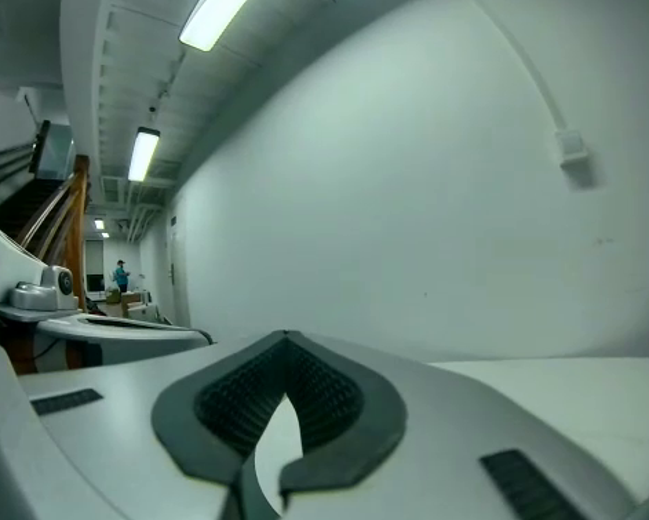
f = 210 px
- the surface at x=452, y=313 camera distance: 63.3 cm
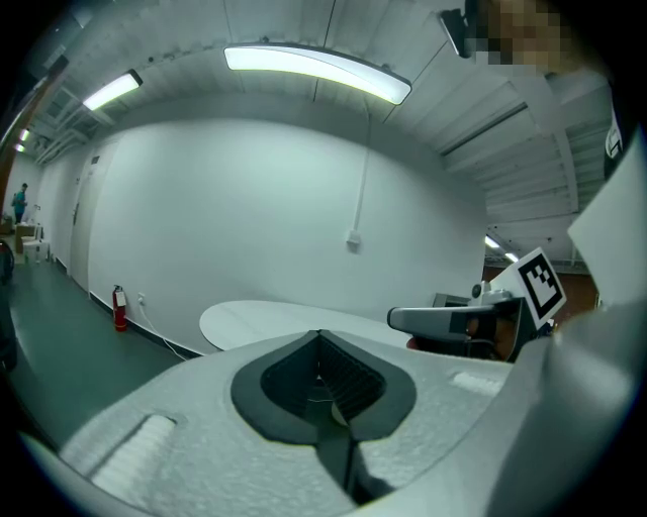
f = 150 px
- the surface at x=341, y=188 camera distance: 112.1 cm
